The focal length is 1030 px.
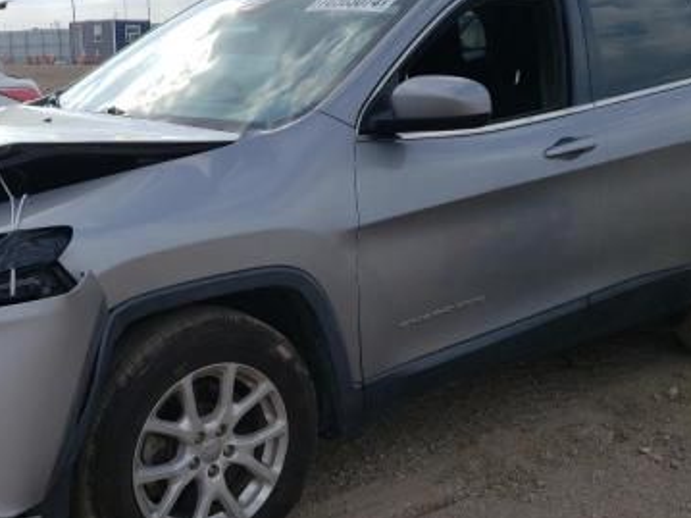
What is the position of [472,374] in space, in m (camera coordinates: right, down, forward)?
(0.44, 0.41, 3.68)

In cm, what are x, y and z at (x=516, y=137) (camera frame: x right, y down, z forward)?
(60, -42, 372)

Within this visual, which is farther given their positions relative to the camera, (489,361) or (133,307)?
(489,361)

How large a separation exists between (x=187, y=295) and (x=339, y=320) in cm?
57

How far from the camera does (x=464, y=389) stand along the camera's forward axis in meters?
4.58

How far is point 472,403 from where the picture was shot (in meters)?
4.43

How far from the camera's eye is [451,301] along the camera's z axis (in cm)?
351

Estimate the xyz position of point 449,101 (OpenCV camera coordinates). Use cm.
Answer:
(31, -47, 317)

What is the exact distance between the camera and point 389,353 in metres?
3.35

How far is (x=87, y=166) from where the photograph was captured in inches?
110

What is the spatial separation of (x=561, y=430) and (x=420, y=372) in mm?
987

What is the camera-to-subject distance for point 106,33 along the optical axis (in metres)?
65.5

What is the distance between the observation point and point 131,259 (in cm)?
263

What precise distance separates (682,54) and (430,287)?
5.93 feet

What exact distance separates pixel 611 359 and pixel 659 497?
1.43 meters

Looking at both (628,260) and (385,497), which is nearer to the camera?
(385,497)

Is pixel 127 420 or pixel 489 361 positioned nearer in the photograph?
pixel 127 420

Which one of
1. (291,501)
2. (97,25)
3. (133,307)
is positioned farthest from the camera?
(97,25)

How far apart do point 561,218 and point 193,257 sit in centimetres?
161

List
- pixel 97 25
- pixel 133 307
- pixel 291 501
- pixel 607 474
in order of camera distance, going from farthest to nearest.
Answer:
pixel 97 25 > pixel 607 474 > pixel 291 501 > pixel 133 307

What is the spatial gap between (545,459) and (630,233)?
953 millimetres

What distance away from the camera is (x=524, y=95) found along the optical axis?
3.98 m

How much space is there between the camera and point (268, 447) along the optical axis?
3078 mm
